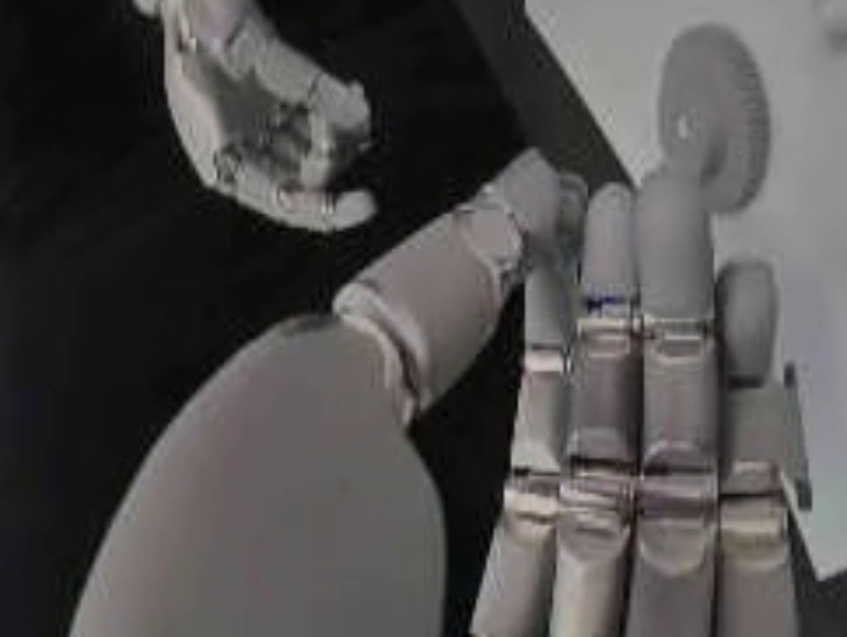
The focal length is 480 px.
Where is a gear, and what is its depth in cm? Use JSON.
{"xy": [715, 99], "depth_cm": 14.4}
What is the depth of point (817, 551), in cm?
16.5
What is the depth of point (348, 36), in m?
1.153
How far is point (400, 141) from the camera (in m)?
0.966
